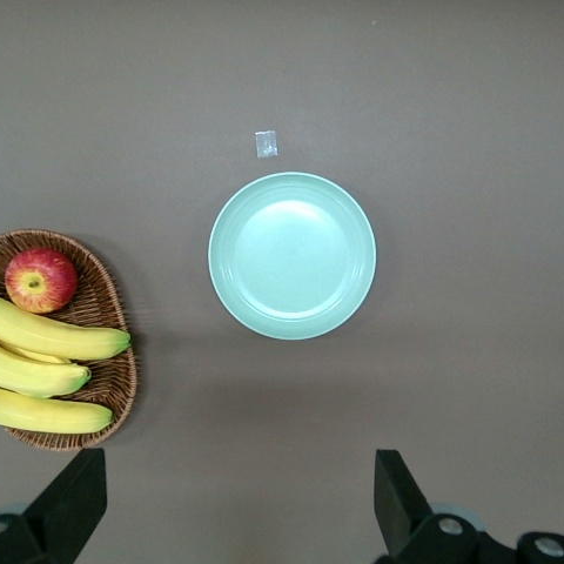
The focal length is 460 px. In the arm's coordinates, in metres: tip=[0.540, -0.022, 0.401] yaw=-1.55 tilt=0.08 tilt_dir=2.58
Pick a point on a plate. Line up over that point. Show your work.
Plate: at (291, 241)
Going straight down, the gripper lands at: (276, 288)
Offset right in the image ≈ 0.020 m
Offset up in the image ≈ 0.057 m
Image right, in the arm's axes = (cos(yaw), sin(yaw)) = (cos(-1.55), sin(-1.55)) = (0.021, -1.000)
Image up, in the arm's axes = (-sin(yaw), cos(yaw)) = (1.000, 0.021)
Move = offset right * image right + offset up * image up = 0.020 * (0.021, -1.000) + 0.057 * (1.000, 0.021) = (0.057, -0.019) m
Target = tip + move = (0.540, -0.022) + (0.057, -0.019) = (0.597, -0.041) m
Length of the move = sqrt(0.057^2 + (-0.019)^2) = 0.060 m
Already lined up (within 0.02 m)? 0.060 >= 0.02, so no
